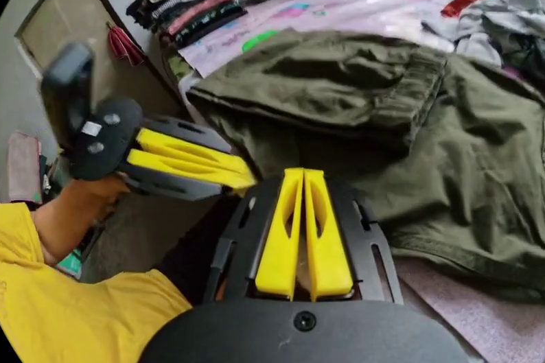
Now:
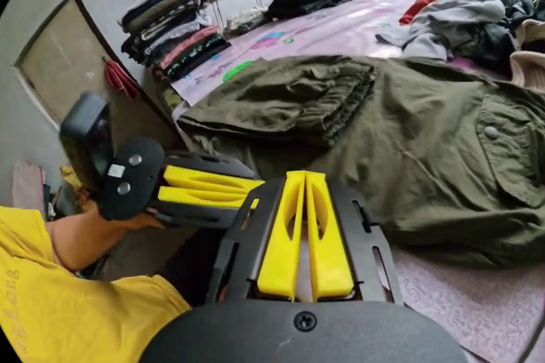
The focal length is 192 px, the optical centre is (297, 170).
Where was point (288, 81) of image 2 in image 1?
[339, 58]
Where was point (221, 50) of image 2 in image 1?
[236, 18]
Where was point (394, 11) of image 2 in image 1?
[430, 0]
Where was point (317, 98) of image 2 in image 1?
[386, 87]
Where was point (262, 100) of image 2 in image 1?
[303, 78]
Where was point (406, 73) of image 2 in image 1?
[476, 76]
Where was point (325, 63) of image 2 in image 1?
[382, 44]
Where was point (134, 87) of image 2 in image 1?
[138, 54]
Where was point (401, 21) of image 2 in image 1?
[443, 13]
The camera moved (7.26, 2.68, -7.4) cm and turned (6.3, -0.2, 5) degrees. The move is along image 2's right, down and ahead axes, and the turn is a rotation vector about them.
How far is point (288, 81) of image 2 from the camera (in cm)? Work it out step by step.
Match in image 1: (339, 58)
Lens distortion: too large to triangulate
Depth ≈ 36.4 cm
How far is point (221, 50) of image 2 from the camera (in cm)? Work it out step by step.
Match in image 1: (236, 18)
Lens distortion: too large to triangulate
Depth ≈ 111.6 cm
